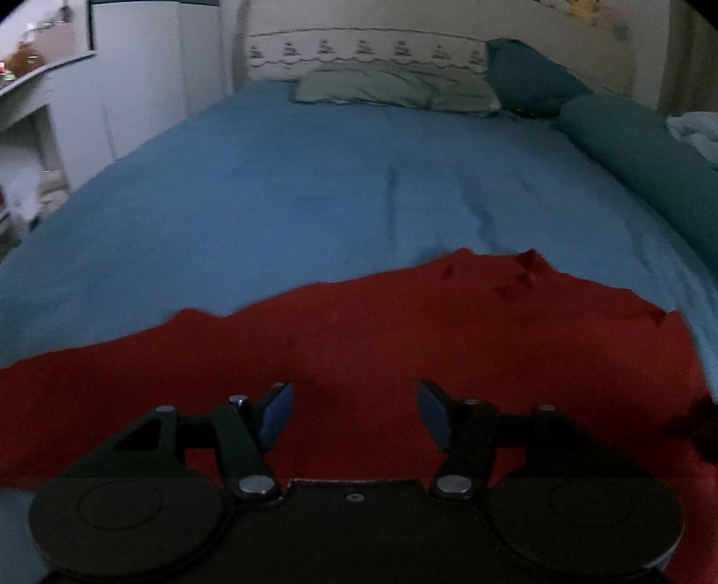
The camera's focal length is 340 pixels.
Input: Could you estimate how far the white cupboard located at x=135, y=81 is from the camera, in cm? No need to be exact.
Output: About 66 cm from the camera.
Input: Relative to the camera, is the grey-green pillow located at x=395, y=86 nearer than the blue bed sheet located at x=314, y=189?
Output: No
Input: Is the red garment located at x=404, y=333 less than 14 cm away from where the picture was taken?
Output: No
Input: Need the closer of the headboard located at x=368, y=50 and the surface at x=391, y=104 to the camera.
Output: That would be the surface at x=391, y=104.
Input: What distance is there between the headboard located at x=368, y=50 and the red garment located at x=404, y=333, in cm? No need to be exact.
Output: Roughly 136 cm.
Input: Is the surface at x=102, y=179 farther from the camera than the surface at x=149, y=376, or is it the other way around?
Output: Looks like the surface at x=102, y=179.
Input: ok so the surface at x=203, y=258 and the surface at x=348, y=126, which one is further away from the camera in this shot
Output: My answer is the surface at x=348, y=126.
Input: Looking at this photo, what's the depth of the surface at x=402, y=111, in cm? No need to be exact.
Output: Roughly 84 cm from the viewpoint.
